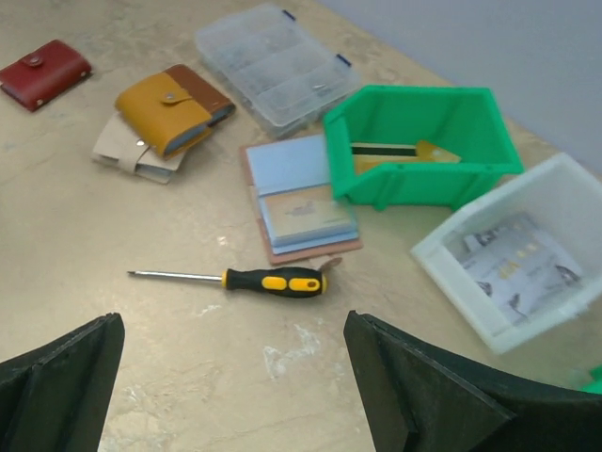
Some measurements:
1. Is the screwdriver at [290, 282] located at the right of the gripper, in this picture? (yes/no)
Yes.
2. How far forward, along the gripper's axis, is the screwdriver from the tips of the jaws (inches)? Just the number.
6.0
